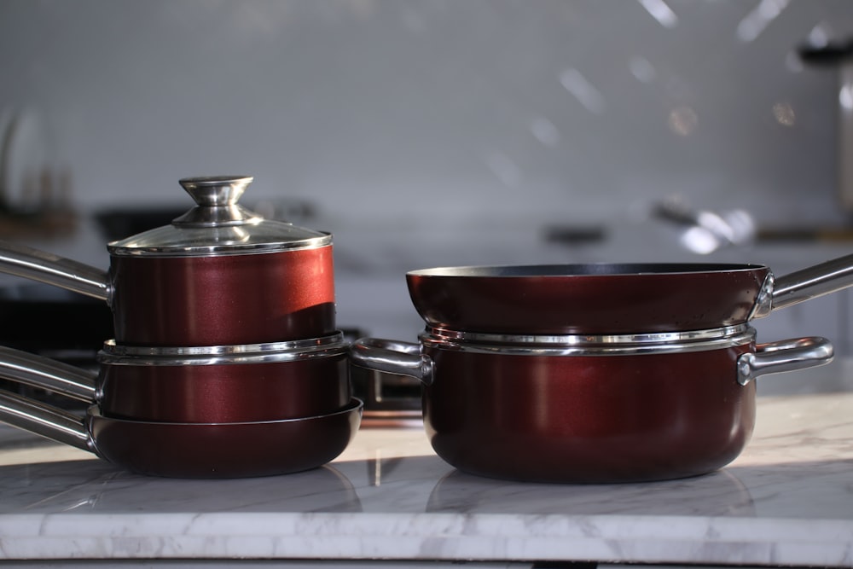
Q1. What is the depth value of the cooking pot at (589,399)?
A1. The picture puts the cooking pot at (589,399) at a depth of 109.3 centimetres.

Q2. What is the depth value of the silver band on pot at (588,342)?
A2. The picture puts the silver band on pot at (588,342) at a depth of 109.3 centimetres.

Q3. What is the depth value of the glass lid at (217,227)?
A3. The picture puts the glass lid at (217,227) at a depth of 118.5 centimetres.

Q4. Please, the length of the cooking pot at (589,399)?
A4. Measured along its longest side, the cooking pot at (589,399) is about 34.0 centimetres.

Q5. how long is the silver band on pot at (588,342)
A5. Physically, the silver band on pot at (588,342) is about 23.4 centimetres in length.

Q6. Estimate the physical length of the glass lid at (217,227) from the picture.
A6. End to end, the glass lid at (217,227) spans about 16.9 centimetres.

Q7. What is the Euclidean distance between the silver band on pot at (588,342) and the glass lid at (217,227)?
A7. The direct distance between the silver band on pot at (588,342) and the glass lid at (217,227) works out to 30.0 centimetres.

